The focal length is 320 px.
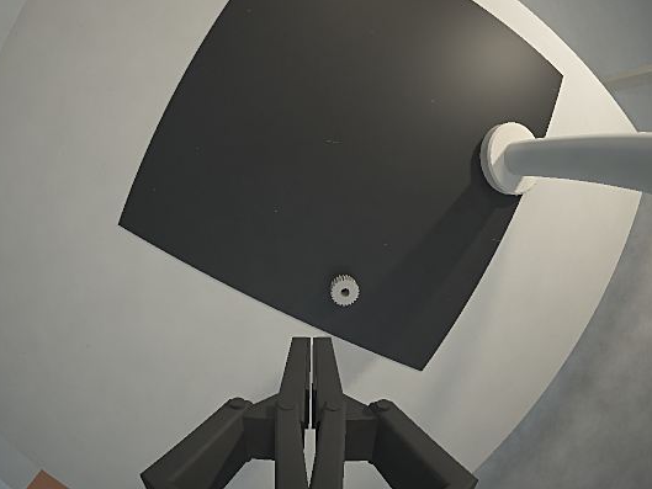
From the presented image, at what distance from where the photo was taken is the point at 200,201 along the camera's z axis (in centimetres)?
34.1

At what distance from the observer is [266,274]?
14.31 inches

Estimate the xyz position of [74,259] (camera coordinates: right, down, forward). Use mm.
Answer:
(-340, 23, 343)

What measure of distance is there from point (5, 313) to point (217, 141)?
0.496m

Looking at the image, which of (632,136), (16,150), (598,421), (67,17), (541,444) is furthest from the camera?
(541,444)

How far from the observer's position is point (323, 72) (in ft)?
1.058

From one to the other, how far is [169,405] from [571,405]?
0.693 m

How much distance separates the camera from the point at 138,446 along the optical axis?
412mm

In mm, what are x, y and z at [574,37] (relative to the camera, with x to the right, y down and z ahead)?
(1445, -1140, 1165)

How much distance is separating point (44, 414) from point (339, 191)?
0.688 m

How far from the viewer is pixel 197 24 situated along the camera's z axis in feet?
0.979

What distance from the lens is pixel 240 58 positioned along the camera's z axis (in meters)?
0.312

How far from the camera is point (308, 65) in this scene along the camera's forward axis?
32.0 centimetres

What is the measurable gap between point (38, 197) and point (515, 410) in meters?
0.833

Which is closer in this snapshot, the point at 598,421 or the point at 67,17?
the point at 67,17

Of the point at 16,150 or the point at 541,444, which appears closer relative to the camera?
the point at 16,150

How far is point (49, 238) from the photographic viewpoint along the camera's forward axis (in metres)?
0.333
